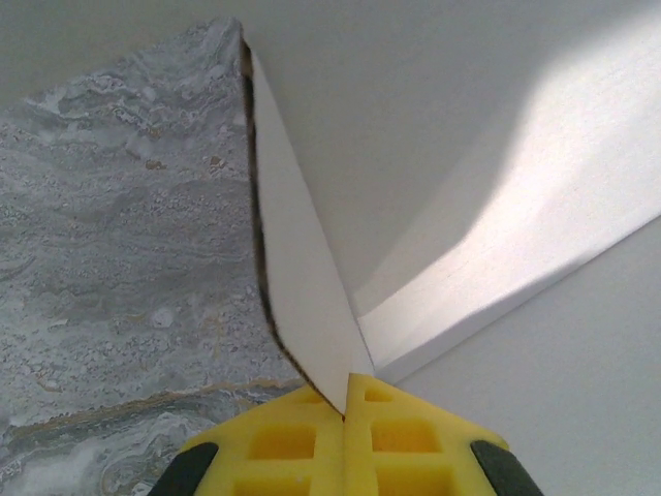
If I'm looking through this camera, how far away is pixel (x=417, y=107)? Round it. 22 centimetres
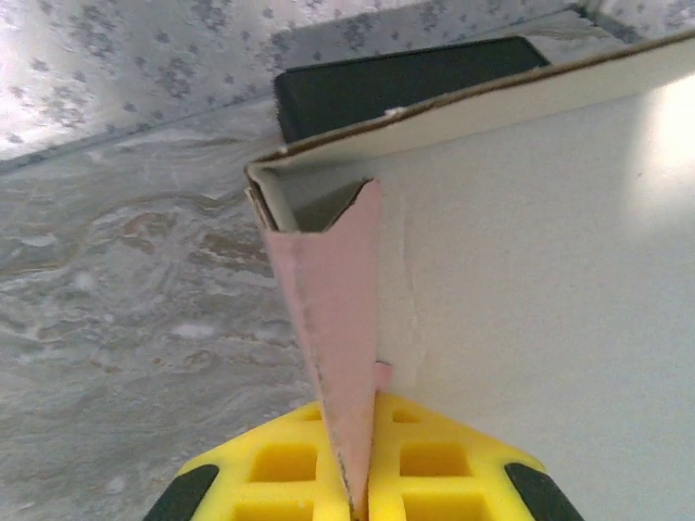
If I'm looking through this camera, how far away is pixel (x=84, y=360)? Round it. 32 centimetres
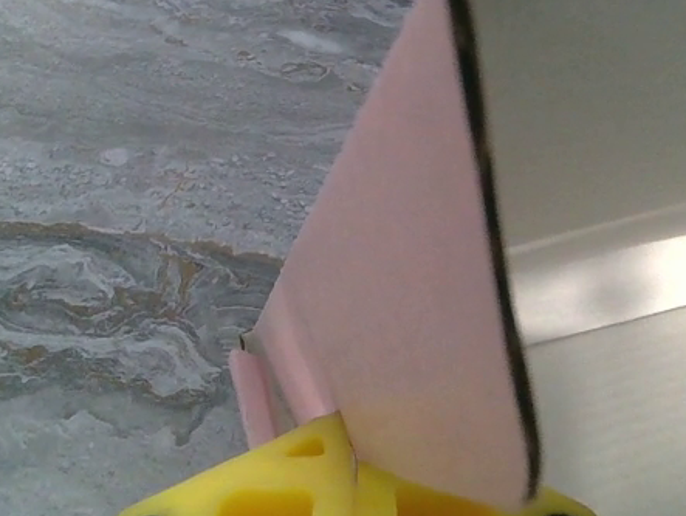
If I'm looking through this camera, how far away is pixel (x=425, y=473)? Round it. 7 centimetres
